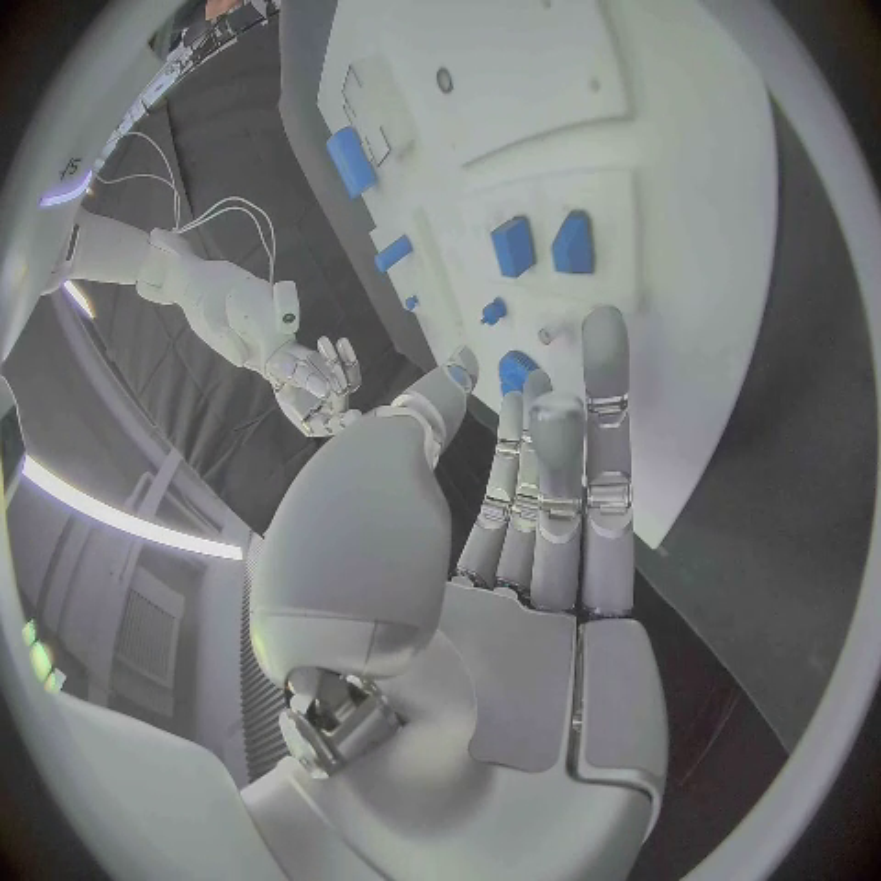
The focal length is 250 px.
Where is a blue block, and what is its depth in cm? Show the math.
Location: (512, 243)
Opposite edges: (508, 222), (519, 274)
Span in the image = √((519 − 508)² + (274 − 222)²) = 53 px
Physical span ≈ 2.2 cm
Depth = focal length × physical span / span in the image = 250 × 2.2 / 53 = 10.4 cm
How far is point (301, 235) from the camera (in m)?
0.80
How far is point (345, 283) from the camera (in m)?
1.02
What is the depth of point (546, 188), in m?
0.08
